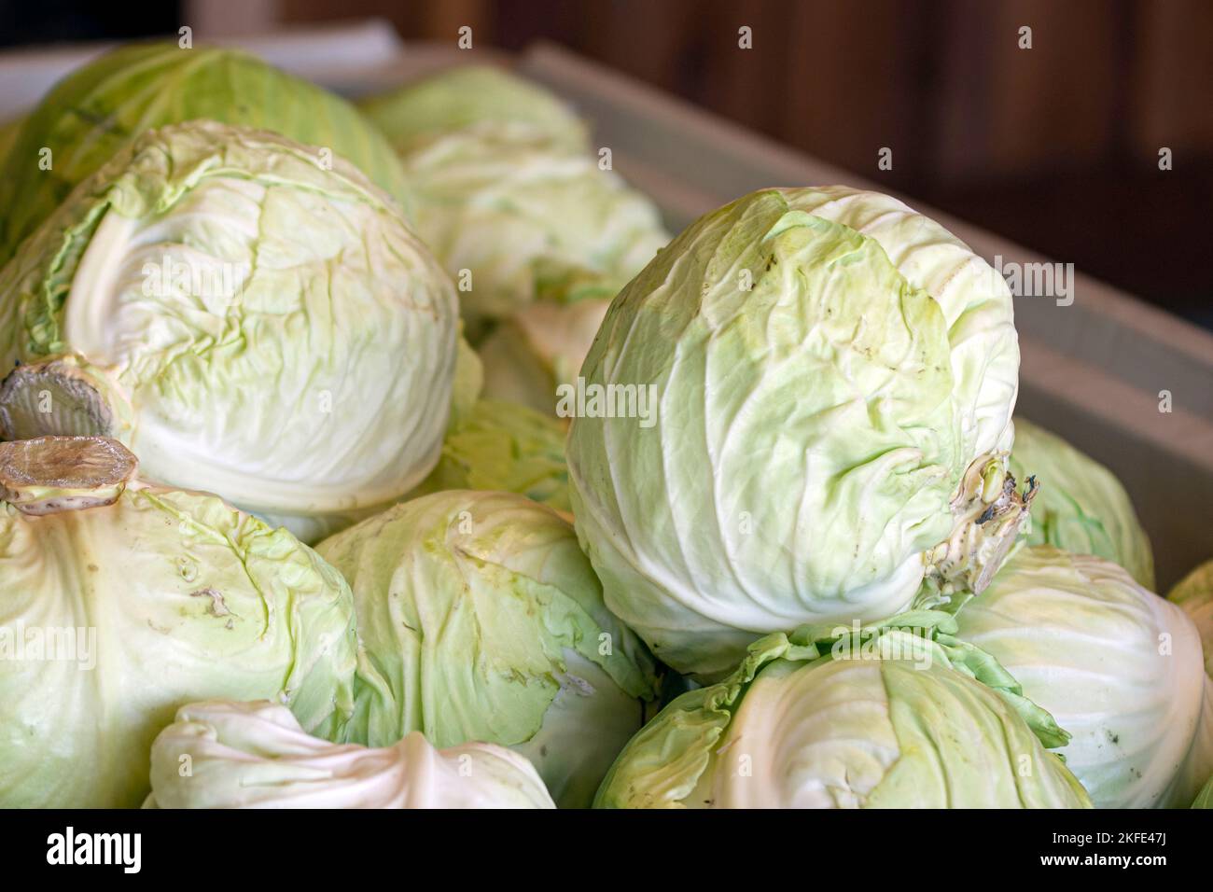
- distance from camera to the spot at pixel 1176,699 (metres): 0.794
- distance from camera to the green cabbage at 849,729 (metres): 0.698
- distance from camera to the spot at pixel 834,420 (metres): 0.719
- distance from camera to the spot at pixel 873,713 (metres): 0.702
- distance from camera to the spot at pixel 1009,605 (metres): 0.797
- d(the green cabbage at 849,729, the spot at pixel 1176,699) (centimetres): 17.7
